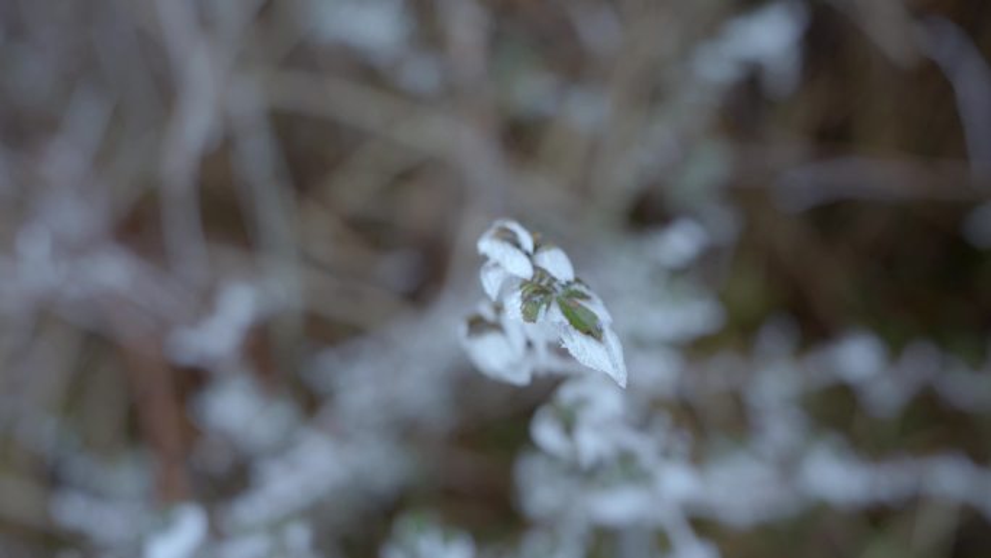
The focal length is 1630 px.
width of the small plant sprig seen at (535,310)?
2.6 cm
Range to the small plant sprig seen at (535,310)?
30.5 cm
